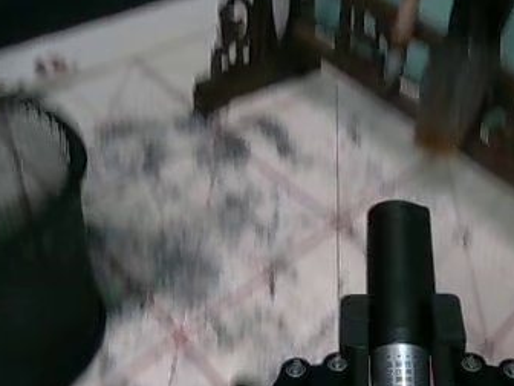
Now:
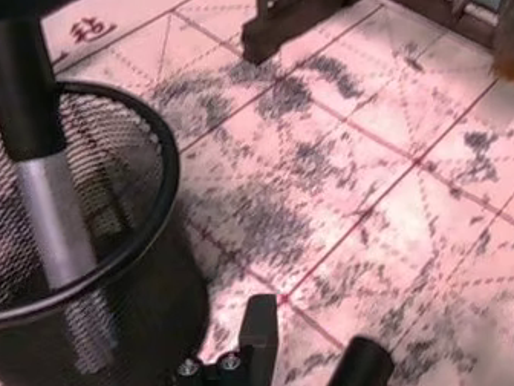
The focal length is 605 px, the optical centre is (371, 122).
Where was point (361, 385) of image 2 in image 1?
out of view
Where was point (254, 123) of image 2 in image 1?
[189, 170]
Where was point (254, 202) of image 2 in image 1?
[172, 242]
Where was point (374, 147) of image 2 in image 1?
[299, 206]
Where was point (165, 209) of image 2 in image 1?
[61, 208]
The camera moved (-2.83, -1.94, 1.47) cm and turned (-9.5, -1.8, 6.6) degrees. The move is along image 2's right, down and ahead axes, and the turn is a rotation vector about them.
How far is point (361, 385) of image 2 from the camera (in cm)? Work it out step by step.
Same point in image 1: out of view, so can't triangulate
Depth by eye ≈ 22.4 cm
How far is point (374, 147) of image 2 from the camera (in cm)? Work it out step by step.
Same point in image 1: (299, 206)
Lens distortion: small
Corrected for the turn = (299, 206) rotated by (9.5, 1.8, -6.6) degrees = (323, 112)
Parallax in x = 323 - 374 = -51 px
Pixels from centre = 323 - 371 = -48 px
Depth = (focal length × move right - pixels from centre × move ahead) / parallax = (605 × (-2.83) - (-48) × 1.47) / (-51) = (-1712.15 - (-70.56)) / (-51) = -1641.59 / (-51) = 32.2 cm
